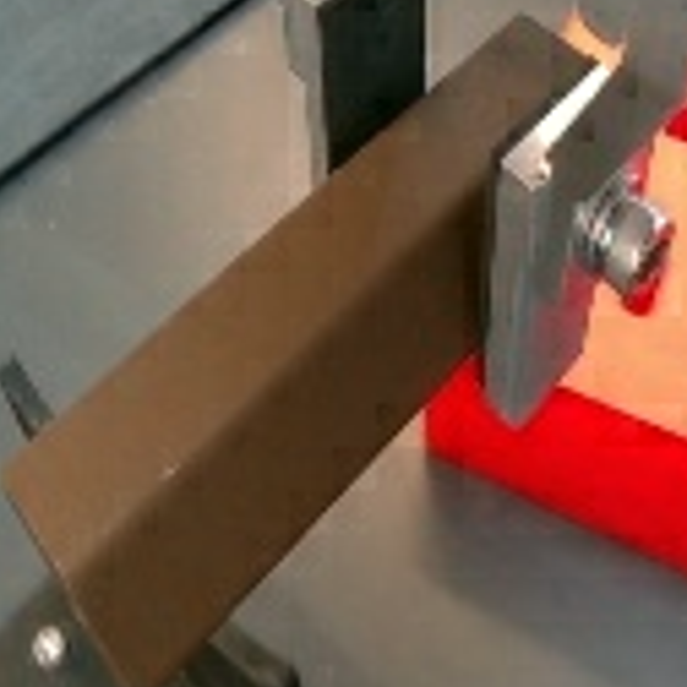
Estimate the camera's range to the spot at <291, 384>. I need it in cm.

12.2 cm.

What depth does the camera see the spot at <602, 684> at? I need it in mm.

256 mm.

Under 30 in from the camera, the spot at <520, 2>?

Yes.

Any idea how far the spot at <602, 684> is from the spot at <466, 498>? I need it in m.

0.069 m.

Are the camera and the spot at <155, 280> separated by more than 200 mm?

Yes.

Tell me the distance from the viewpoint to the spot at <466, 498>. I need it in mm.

299 mm.

